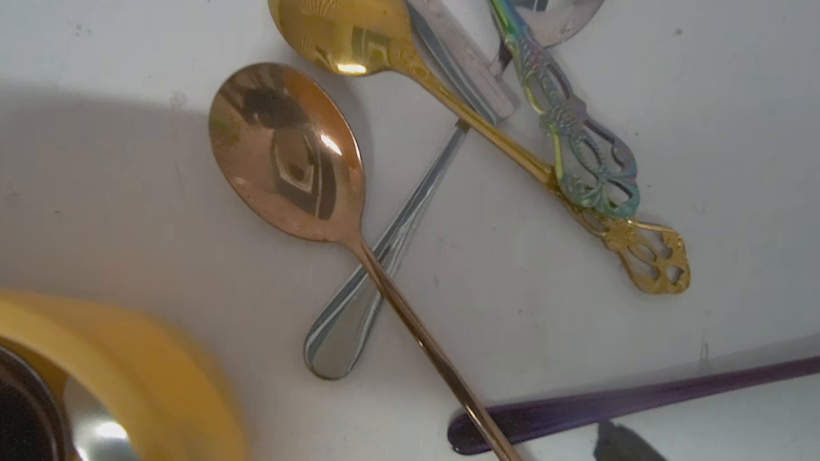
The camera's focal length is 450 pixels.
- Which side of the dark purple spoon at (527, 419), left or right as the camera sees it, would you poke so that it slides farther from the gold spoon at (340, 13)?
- Left.
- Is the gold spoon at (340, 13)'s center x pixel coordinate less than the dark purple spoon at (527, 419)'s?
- Yes.
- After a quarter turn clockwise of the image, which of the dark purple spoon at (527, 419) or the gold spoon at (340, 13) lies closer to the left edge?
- The dark purple spoon.
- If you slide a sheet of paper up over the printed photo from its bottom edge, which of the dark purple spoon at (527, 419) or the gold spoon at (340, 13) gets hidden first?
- The dark purple spoon.
